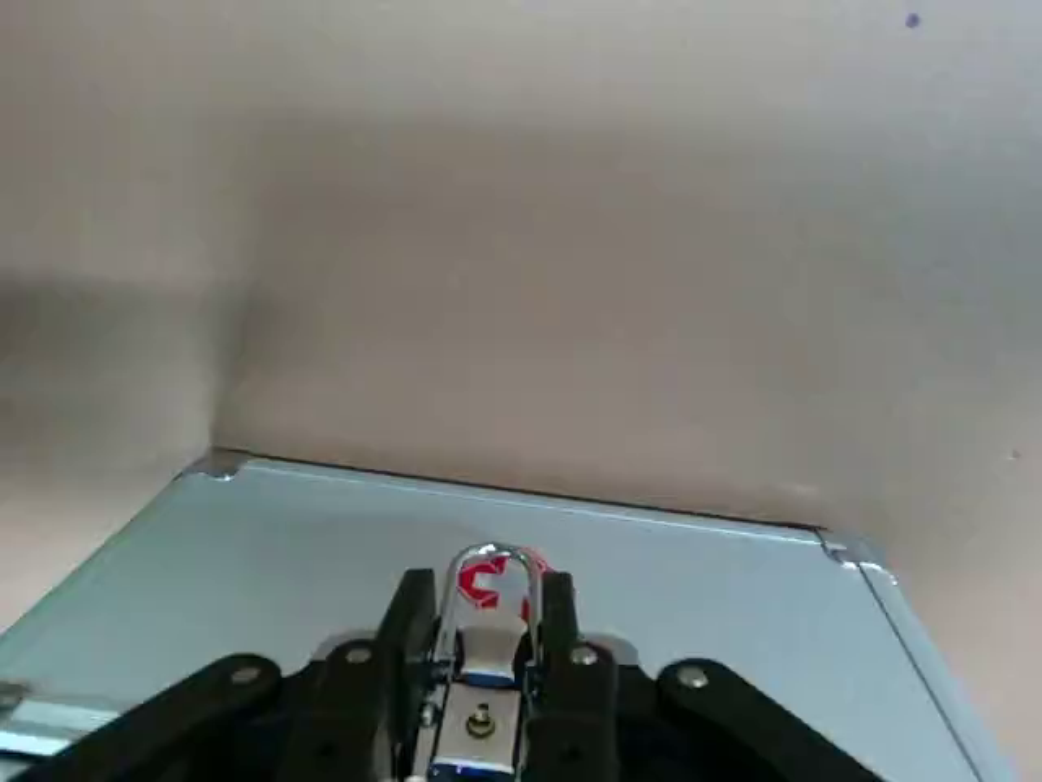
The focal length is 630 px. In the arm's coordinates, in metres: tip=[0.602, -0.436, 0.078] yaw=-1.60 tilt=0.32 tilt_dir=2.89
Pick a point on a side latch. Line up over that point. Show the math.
Side latch: pixel (485, 706)
Where the gripper would land: (490, 604)
Error right in the image ≈ 0.002 m
Error up in the image ≈ -0.004 m
Image right, in the arm's axes = (cos(yaw), sin(yaw)) = (cos(-1.60), sin(-1.60)) = (-0.029, -1.000)
Image up, in the arm's axes = (-sin(yaw), cos(yaw)) = (1.000, -0.029)
Move = error right × image right + error up × image up = 0.002 × (-0.029, -1.000) + (-0.004) × (1.000, -0.029) = (-0.004, -0.002) m
Target = tip + move = (0.602, -0.436) + (-0.004, -0.002) = (0.598, -0.438) m
Distance to move = √((-0.004)² + (-0.002)²) = 0.004 m
Already lined up (within 0.02 m)? 0.004 < 0.02, so yes
